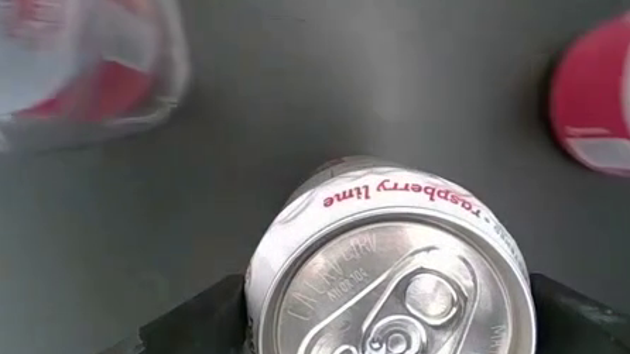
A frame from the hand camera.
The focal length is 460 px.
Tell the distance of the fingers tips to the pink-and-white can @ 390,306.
That's about 2.1 cm.
